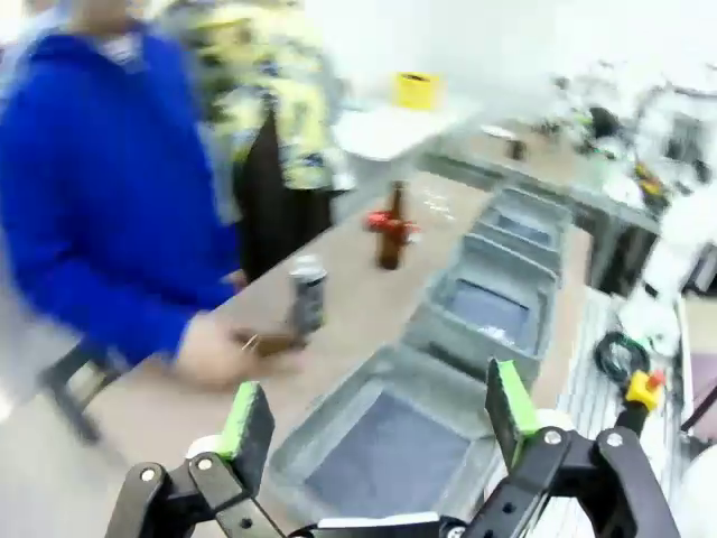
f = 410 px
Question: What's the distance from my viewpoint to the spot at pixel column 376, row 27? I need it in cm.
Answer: Roughly 243.6 cm from the viewpoint.

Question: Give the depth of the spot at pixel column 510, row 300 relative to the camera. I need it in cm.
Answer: Somewhere near 79.3 cm.

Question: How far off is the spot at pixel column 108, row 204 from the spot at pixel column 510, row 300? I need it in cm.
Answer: Approximately 74.6 cm.

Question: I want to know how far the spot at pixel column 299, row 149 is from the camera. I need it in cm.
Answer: 102.7 cm.

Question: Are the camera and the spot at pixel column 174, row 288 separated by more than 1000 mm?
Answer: no

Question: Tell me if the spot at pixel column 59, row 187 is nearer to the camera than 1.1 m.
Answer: yes

